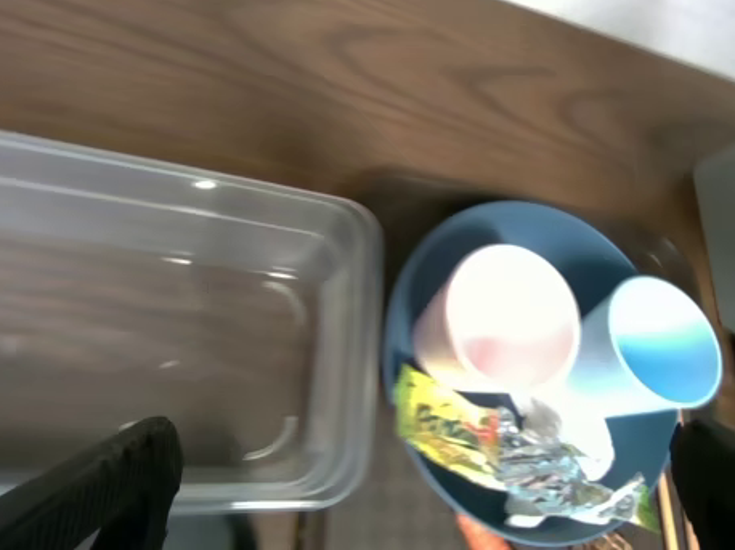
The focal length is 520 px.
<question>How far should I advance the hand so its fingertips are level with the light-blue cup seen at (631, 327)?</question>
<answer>~20.2 cm</answer>
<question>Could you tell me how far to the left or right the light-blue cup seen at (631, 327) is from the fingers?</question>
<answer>12.5 cm right</answer>
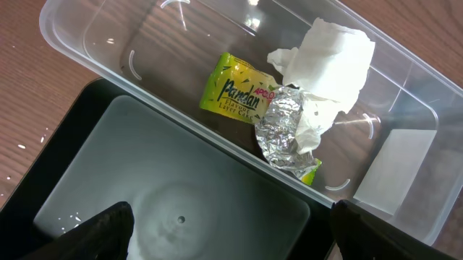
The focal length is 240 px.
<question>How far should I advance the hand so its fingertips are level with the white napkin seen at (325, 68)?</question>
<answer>~13.3 cm</answer>
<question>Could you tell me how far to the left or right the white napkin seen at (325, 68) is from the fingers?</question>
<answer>8.0 cm right</answer>
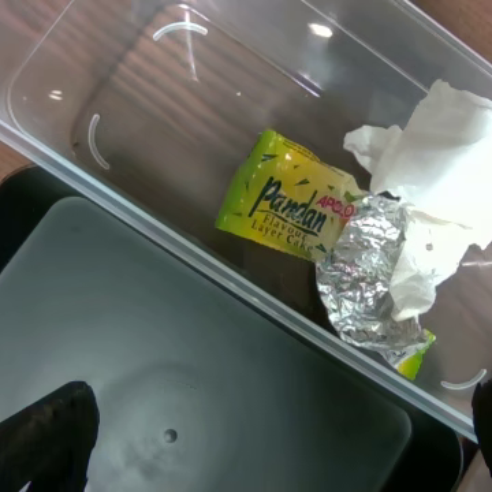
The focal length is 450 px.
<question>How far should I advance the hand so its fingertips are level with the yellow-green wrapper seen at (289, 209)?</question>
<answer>~14.6 cm</answer>
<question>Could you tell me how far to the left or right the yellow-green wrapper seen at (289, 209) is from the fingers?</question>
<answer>0.1 cm right</answer>
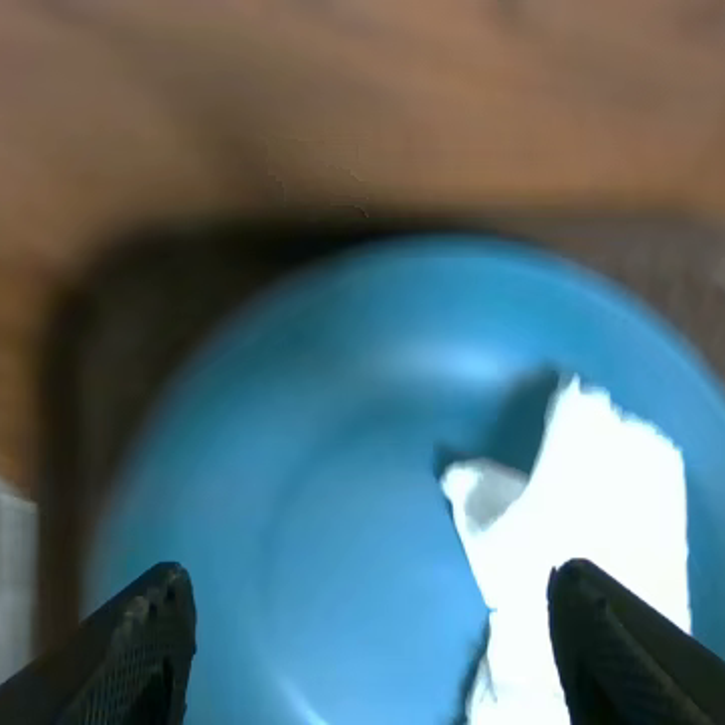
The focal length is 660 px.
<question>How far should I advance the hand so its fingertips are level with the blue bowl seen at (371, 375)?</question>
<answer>~13.1 cm</answer>
